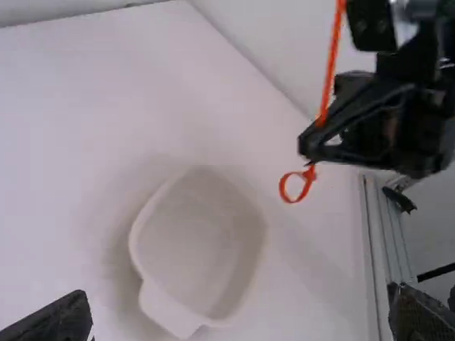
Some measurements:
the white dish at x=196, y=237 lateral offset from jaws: left by 5.2cm
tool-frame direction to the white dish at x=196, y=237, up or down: down
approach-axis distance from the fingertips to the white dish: 24.3cm
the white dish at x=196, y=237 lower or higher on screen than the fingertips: higher
